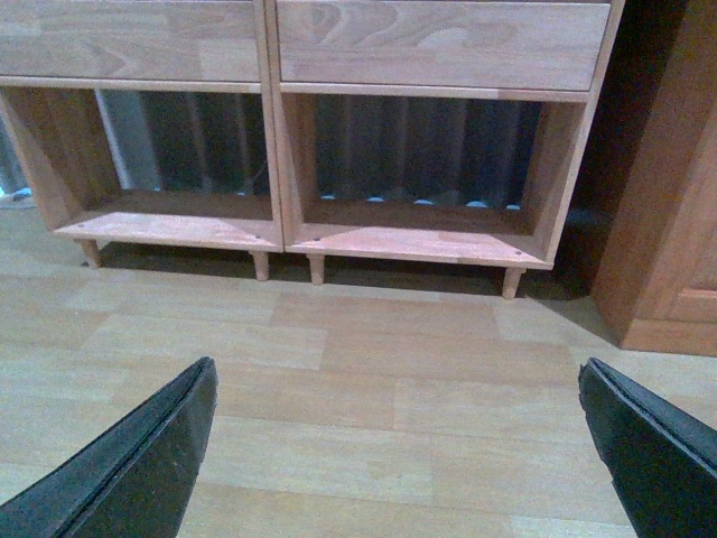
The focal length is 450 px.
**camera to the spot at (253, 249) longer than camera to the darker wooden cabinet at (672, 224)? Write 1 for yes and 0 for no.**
1

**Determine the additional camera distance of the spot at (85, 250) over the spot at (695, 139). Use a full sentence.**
The additional distance from the camera to the spot at (85, 250), beyond the spot at (695, 139), is 42.7 cm.

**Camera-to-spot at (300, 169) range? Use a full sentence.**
Relative to the camera, the spot at (300, 169) sits at a depth of 102.0 cm.

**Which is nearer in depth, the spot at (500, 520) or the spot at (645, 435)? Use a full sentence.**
Depth-wise, of the spot at (500, 520) and the spot at (645, 435), the nearer is the spot at (645, 435).

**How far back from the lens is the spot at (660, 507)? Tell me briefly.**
The scene depth at the spot at (660, 507) is 7.8 cm.

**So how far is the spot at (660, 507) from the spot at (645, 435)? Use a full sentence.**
A straight line from the spot at (660, 507) to the spot at (645, 435) would be 1.2 cm long.

